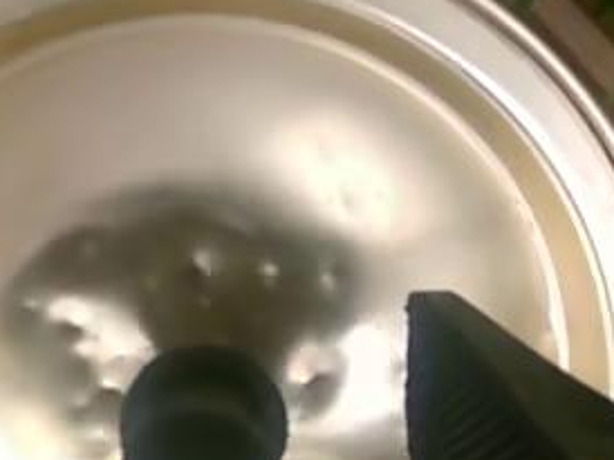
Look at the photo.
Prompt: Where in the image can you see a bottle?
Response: no bottle in this image

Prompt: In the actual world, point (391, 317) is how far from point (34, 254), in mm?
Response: ~62 mm

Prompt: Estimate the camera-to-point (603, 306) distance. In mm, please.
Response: ~160 mm

